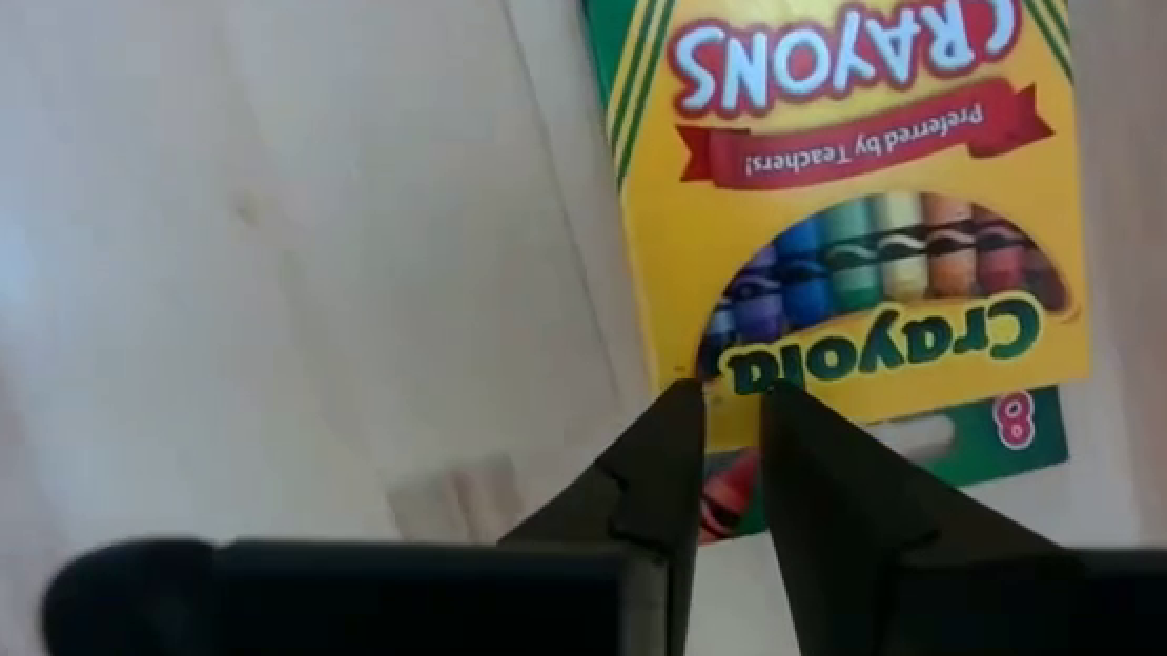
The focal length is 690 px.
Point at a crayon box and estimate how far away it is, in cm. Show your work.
Location: (829, 45)
Edge pixels: (618, 182), (1073, 130)
Size in pixels = sqrt((1073 - 618)^2 + (182 - 130)^2) = 458 px
Real size: about 6.7 cm
Depth = focal length * real size / size in pixels = 690 * 6.7 / 458 = 10.1 cm
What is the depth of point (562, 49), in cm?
10.2
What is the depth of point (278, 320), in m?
0.107
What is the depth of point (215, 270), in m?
0.105
